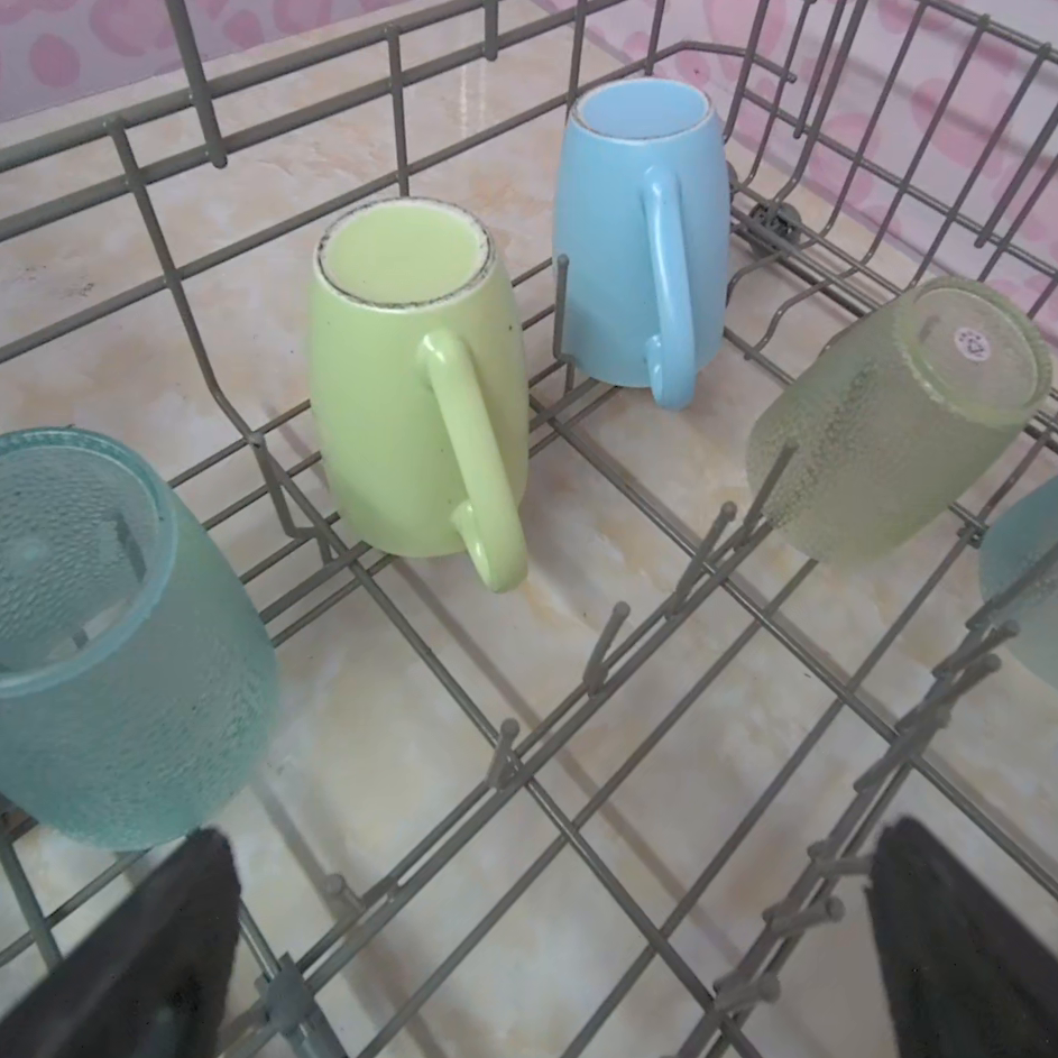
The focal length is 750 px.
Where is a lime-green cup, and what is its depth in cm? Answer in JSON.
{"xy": [415, 339], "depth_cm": 22.5}
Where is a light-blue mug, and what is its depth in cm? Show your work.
Pixel: (640, 194)
Endpoints: (554, 238), (727, 245)
Size in pixels = sqrt((727 - 554)^2 + (245 - 238)^2) = 173 px
Physical size: about 7.2 cm
Distance from the camera = focal length * physical size / size in pixels = 750 * 7.2 / 173 = 31.2 cm
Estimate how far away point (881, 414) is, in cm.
26.1
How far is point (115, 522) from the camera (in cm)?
17.2
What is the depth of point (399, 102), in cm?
31.3
